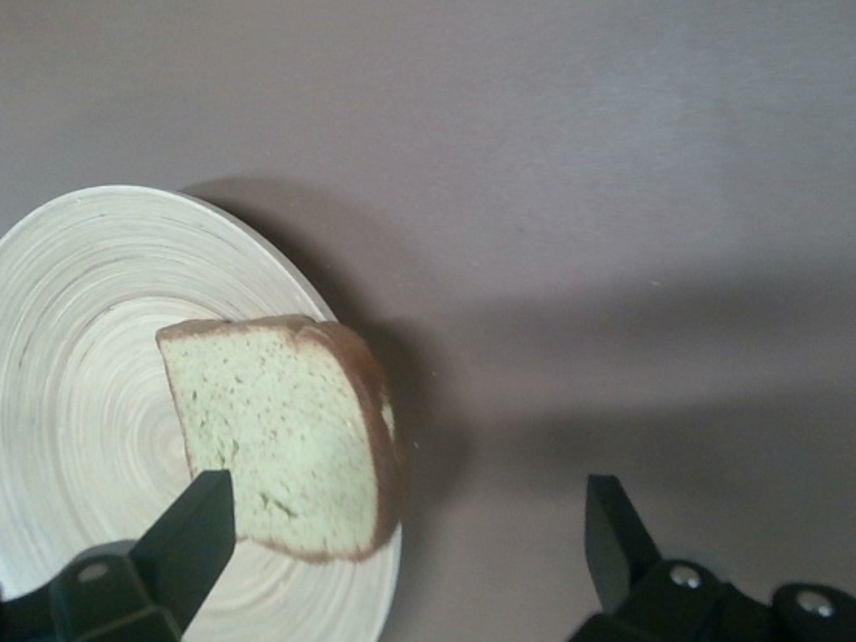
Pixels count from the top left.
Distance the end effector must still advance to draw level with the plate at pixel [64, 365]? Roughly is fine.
20 centimetres.
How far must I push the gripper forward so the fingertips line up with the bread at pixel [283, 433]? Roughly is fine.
11 centimetres.
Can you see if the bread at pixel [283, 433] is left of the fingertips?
Yes.
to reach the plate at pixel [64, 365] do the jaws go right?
No.
